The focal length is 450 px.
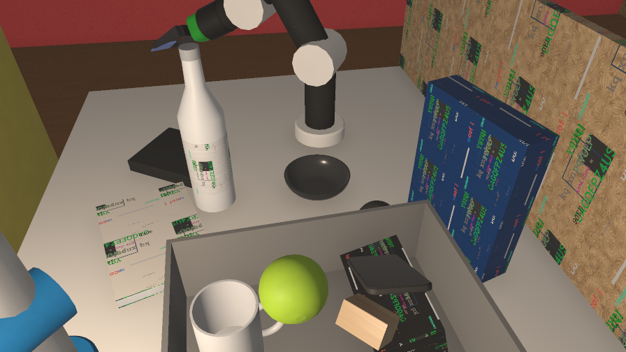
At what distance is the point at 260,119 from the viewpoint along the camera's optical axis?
3.569 ft

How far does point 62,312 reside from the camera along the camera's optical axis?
1.608 ft

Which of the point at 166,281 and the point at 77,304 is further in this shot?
the point at 77,304

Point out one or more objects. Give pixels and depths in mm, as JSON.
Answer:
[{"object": "bottle", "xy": [204, 137], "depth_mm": 729}, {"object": "block", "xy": [367, 320], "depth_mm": 519}, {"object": "book", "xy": [144, 238], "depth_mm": 752}, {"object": "bowl", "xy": [317, 177], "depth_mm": 904}]

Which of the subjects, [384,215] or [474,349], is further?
[384,215]

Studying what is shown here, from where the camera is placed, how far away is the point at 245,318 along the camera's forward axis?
61.7 centimetres

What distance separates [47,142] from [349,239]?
1007 millimetres

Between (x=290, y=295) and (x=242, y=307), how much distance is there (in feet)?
0.436

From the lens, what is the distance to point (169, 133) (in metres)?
0.990

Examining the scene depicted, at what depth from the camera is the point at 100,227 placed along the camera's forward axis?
0.773 meters

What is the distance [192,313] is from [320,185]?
1.335ft

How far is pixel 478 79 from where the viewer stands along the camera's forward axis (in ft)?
2.974

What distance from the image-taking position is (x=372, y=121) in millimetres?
1079

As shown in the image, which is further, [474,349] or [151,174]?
[151,174]

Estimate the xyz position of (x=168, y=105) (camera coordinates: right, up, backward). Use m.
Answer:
(-0.368, 0.178, -1.143)

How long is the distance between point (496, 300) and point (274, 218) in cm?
38.8

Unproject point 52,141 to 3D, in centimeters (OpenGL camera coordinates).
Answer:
(-139.5, 18.5, -240.7)

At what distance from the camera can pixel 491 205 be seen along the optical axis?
2.042 ft
